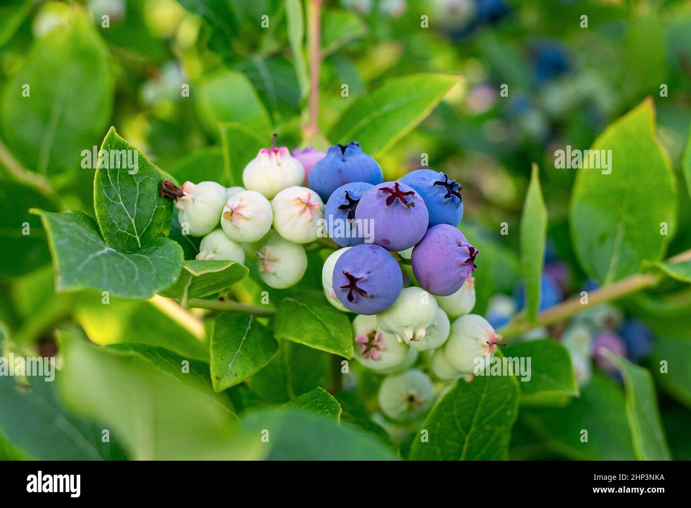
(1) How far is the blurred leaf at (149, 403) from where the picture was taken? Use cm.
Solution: Maybe 16.4 centimeters.
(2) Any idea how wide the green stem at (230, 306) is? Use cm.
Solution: Somewhere near 0.3 centimeters.
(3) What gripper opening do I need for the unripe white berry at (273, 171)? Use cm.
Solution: That'd be about 1.3 centimeters.
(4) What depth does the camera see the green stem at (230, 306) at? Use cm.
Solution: 21.7 centimeters from the camera.
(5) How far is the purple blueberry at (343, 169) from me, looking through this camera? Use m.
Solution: That's 0.212 meters.
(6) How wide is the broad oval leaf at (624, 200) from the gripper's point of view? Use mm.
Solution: 29 millimeters wide.
